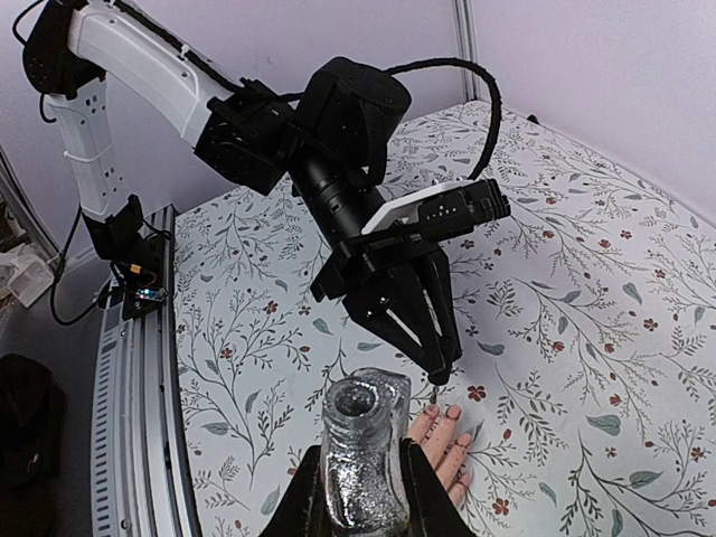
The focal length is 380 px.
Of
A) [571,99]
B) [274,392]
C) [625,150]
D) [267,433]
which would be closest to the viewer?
[267,433]

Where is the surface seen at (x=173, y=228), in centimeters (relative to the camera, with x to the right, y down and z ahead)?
(-34.5, -7.0, 65.1)

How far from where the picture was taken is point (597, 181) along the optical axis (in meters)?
0.49

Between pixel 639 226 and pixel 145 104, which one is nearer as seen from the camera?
pixel 639 226

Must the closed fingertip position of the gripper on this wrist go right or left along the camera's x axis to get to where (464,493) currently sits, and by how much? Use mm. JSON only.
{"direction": "right", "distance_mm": 80}

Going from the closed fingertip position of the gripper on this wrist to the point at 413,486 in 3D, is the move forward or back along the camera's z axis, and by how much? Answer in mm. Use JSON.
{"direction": "back", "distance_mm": 21}

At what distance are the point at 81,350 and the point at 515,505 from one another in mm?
584

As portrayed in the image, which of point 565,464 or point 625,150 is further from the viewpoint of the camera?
point 625,150

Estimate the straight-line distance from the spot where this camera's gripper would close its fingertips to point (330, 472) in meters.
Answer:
0.02

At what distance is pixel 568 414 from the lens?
27.4cm

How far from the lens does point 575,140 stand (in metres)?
0.60

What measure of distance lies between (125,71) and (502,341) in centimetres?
42.4

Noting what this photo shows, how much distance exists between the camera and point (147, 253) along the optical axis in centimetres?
52.8

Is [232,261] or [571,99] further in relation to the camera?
[571,99]

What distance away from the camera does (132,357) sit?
1.407 ft

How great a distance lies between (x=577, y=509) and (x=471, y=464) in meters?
0.10

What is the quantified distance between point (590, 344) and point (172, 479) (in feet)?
1.39

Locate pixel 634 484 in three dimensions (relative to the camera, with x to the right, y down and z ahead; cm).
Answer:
(21.8, 17.3, 21.2)

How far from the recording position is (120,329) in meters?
0.47

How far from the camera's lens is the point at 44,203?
0.59 m

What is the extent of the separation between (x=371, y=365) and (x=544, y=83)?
24.18 inches

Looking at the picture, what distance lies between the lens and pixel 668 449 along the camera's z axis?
0.22 m

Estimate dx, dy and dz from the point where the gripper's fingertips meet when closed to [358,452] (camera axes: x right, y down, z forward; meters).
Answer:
(-0.002, -0.011, -0.015)

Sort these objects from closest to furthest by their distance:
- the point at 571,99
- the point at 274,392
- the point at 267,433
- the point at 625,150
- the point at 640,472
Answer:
the point at 640,472
the point at 267,433
the point at 274,392
the point at 625,150
the point at 571,99

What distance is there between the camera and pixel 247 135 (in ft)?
0.88

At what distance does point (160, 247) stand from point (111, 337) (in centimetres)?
18.1

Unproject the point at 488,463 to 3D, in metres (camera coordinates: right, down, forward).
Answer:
(0.103, 0.157, 0.264)
